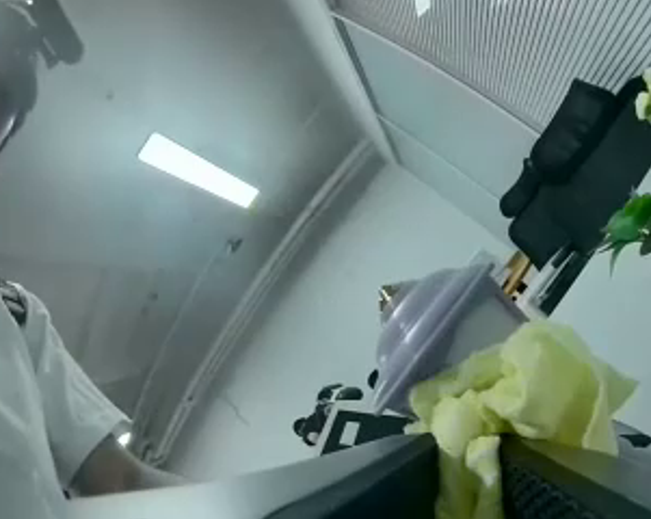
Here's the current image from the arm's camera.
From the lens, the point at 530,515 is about 63 mm away.
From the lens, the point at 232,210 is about 3437 mm away.
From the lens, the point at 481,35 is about 978 mm away.
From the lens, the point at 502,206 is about 1590 mm away.
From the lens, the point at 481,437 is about 86 mm away.
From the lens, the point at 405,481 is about 81 mm away.
